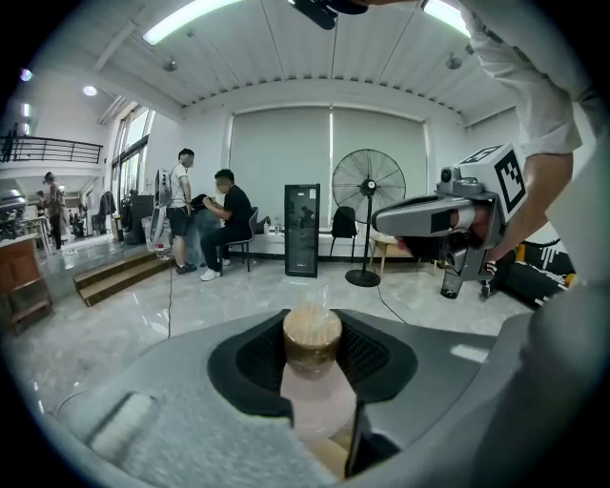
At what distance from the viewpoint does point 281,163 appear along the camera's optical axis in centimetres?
209.0

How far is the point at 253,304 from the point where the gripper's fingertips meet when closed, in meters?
1.194

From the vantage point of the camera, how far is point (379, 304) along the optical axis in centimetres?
112.5

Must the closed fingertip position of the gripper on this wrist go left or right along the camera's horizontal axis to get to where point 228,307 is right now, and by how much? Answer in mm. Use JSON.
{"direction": "left", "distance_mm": 661}

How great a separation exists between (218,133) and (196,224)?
5.153 feet

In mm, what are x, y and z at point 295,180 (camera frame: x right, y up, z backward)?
(-194, 952, -2136)

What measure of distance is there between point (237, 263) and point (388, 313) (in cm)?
195.0

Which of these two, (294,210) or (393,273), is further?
(393,273)

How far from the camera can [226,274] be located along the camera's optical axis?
1584 mm

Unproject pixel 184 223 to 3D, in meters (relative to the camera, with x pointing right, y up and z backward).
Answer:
(-1.502, 0.220, -1.422)

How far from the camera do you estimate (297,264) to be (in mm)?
1650

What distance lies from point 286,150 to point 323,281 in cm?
202.5

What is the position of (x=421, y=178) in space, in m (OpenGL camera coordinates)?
(1.963, 1.093, -2.000)

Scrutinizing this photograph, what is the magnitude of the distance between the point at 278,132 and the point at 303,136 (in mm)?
421

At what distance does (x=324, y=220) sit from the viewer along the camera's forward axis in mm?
2252

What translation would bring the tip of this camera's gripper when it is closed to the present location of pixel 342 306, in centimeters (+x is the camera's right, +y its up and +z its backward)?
(27.7, -48.8, -101.3)

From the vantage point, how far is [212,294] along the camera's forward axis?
3.818 ft

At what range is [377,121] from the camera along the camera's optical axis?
1.847 metres

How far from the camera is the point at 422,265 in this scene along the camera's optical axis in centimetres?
197.2

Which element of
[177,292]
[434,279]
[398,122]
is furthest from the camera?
[398,122]

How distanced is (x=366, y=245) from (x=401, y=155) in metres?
1.779

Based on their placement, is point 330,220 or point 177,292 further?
point 330,220

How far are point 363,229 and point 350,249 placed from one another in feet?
1.235

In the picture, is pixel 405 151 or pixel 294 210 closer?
pixel 294 210

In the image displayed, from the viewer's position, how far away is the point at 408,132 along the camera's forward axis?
1.840m

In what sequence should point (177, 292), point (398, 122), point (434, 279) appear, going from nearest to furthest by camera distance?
1. point (177, 292)
2. point (434, 279)
3. point (398, 122)

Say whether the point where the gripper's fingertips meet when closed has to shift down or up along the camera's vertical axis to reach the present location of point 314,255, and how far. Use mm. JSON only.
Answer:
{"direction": "down", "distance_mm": 109}
